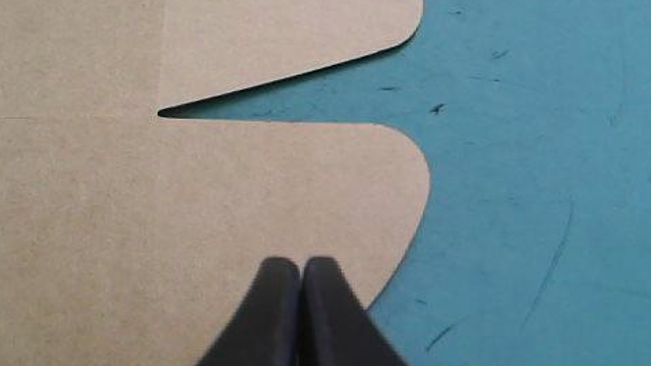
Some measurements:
left or right of the jaws: the box at <57, 104>
Left.
I need the approach-axis distance from the fingertips to the box at <57, 104>. Use m.
About 0.130 m.
